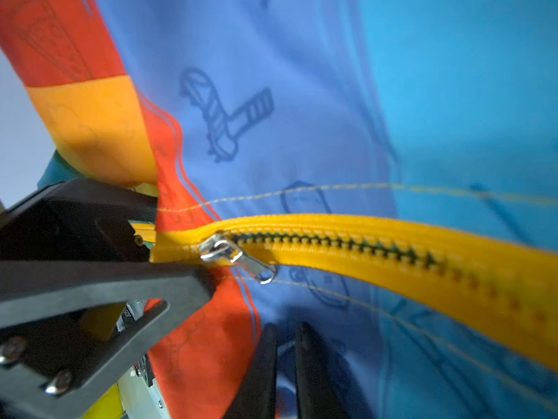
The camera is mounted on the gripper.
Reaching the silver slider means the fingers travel 22 mm left, 32 mm up and 11 mm forward.
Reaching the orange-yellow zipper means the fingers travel 28 mm right, 48 mm up and 10 mm back.
